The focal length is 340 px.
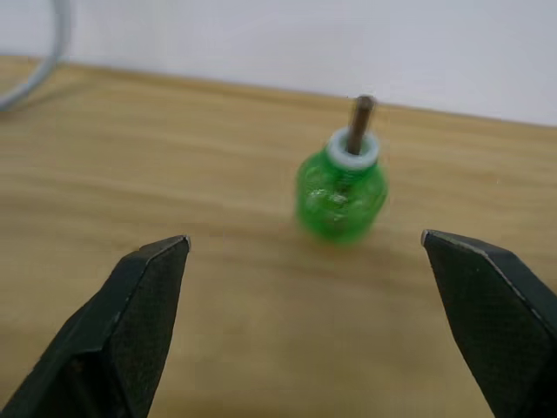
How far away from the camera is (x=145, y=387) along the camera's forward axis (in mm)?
69

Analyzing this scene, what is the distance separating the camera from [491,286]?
7.3 cm

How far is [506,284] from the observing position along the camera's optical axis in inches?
2.69

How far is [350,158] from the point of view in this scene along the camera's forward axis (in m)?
0.137

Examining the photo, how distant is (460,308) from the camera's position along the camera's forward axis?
0.083 metres

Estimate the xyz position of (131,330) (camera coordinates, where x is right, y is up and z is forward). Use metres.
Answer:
(-0.028, -0.024, 0.065)

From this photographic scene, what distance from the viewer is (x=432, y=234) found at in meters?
0.099

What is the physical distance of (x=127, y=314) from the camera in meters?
0.063

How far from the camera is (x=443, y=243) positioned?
93mm

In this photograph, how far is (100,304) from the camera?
64 mm

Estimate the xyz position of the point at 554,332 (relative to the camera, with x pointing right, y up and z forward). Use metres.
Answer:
(0.047, -0.022, 0.058)
